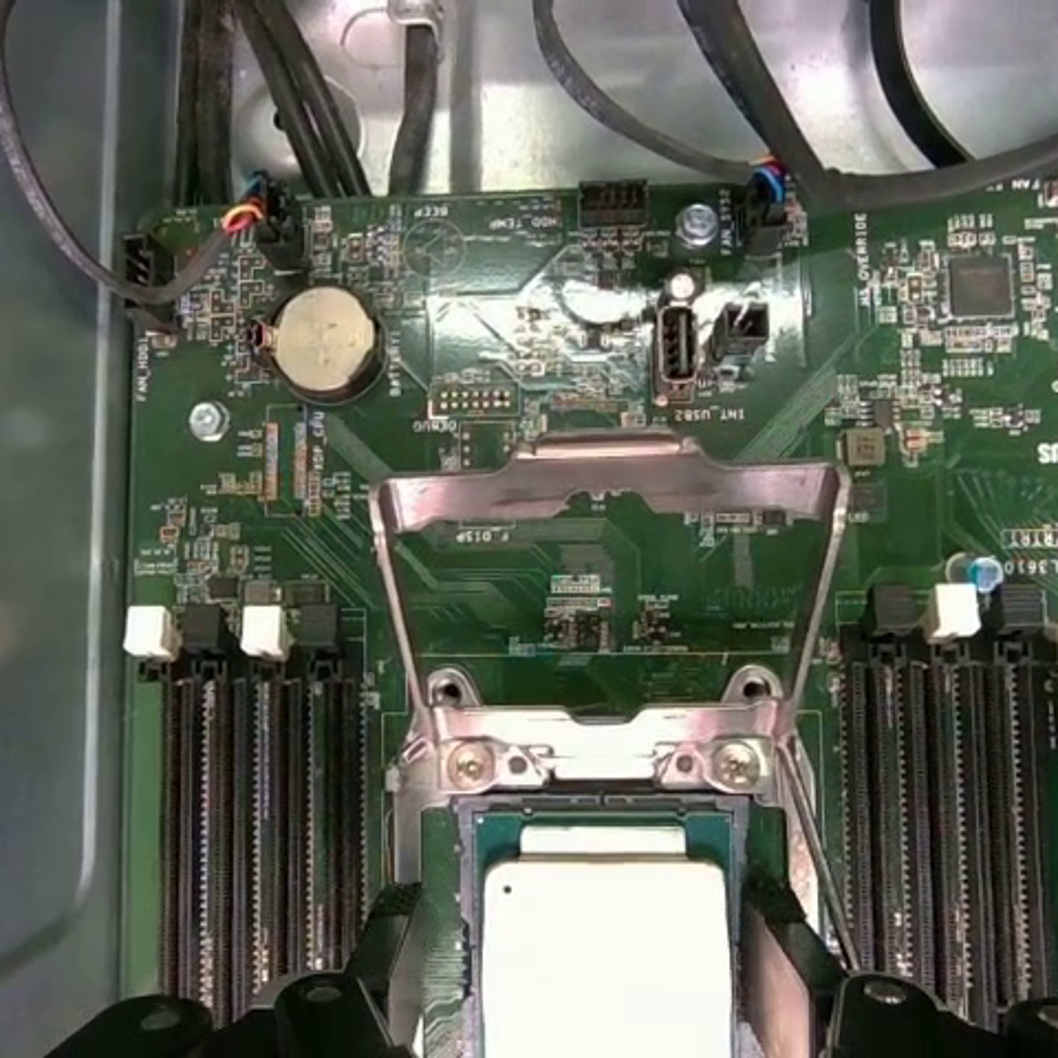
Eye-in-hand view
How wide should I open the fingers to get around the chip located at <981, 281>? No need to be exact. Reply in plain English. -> Maybe 11mm.
